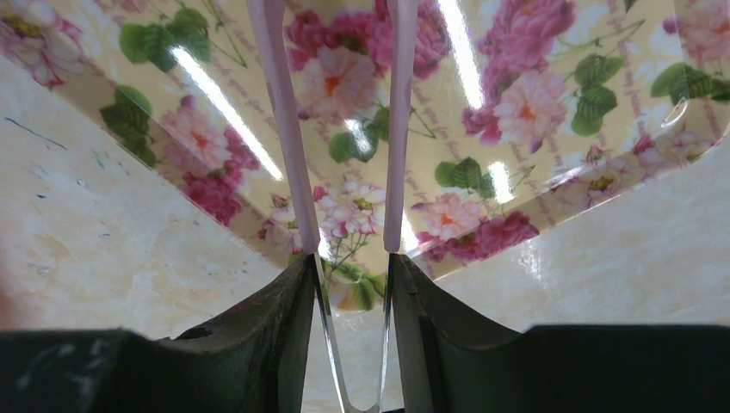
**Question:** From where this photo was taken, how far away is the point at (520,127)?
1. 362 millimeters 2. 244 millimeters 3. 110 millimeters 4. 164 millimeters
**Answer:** 4

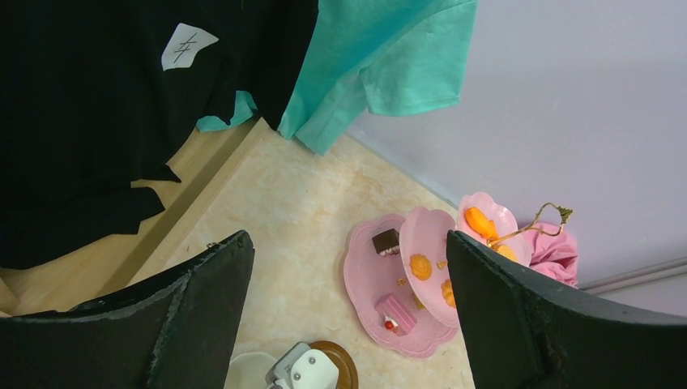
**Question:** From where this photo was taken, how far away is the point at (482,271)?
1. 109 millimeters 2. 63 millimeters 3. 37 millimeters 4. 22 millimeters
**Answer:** 1

